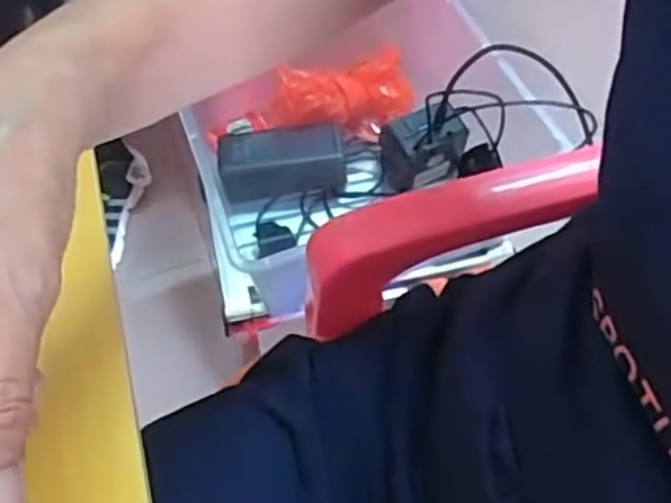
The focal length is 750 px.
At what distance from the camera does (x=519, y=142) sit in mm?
681

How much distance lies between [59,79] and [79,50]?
0.015 meters

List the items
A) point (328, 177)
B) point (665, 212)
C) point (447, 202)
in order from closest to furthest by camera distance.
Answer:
point (665, 212) < point (447, 202) < point (328, 177)

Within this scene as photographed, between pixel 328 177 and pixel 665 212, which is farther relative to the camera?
pixel 328 177

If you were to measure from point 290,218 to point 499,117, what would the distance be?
22.8 centimetres

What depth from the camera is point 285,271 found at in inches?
23.74

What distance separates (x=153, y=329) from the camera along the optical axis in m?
0.999

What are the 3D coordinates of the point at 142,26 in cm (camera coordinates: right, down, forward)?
(-6.8, -7.9, 25.1)

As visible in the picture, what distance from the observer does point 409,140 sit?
70.9 cm

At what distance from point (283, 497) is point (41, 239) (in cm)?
25.4

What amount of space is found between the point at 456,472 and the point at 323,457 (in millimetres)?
76

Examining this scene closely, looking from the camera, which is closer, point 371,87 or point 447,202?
point 447,202

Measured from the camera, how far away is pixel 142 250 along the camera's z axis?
0.947m

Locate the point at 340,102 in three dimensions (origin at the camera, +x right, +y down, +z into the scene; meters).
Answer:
(0.004, -0.155, 0.762)

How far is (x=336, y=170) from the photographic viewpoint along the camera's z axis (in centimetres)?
77.2

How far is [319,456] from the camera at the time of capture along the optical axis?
16.62 inches

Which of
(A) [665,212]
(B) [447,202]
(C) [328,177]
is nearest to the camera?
(A) [665,212]

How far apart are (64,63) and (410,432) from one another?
27.2 cm

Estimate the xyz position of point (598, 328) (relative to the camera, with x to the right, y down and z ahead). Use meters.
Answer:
(0.090, 0.025, 0.271)

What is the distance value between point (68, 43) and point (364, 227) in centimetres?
23.0

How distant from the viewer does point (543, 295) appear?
0.326m

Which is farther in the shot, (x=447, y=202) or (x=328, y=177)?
(x=328, y=177)

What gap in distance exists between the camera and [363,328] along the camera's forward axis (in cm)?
47.7
